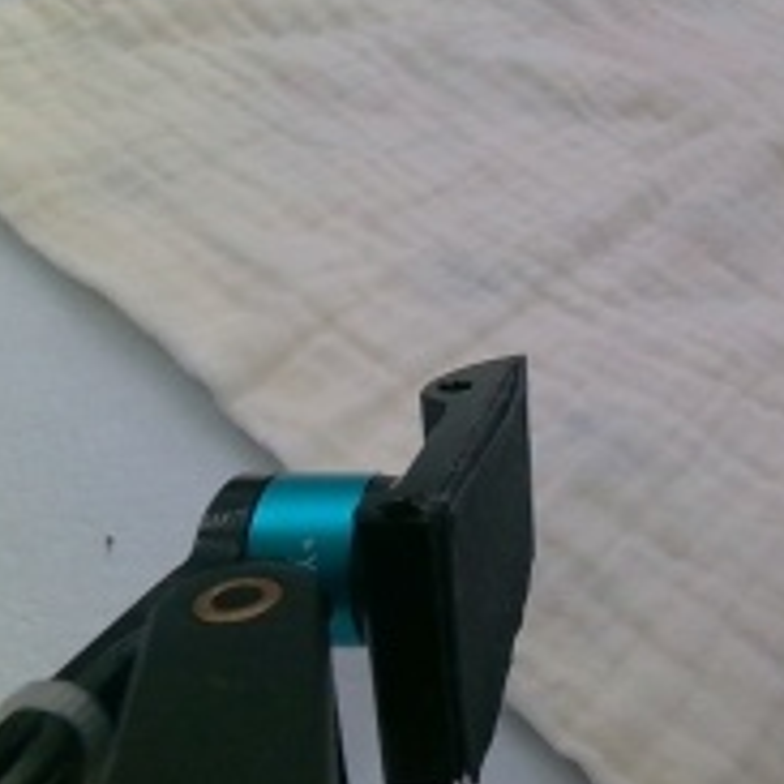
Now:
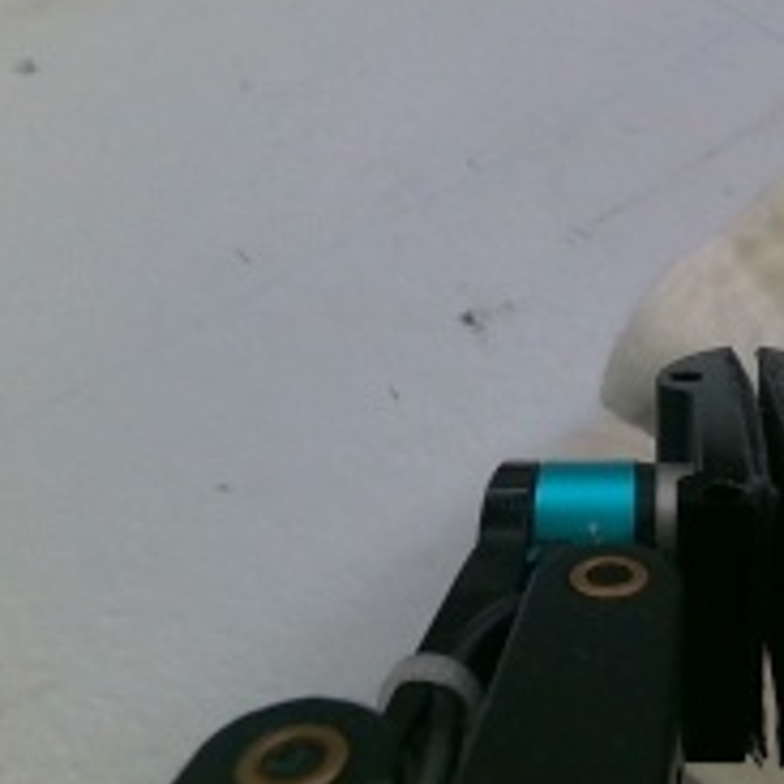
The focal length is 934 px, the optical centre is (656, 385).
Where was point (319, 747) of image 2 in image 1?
on the gripper
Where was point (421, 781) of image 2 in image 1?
on the gripper
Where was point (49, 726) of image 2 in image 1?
out of view
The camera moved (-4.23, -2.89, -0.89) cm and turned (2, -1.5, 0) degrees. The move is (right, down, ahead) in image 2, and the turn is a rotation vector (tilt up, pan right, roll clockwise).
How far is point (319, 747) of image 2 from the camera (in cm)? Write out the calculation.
In image 1: it moves with the camera, so can't triangulate
Depth by eye ~ 5.7 cm
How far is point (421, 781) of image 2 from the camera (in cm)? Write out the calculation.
In image 1: it moves with the camera, so can't triangulate
Depth by eye ~ 5.8 cm
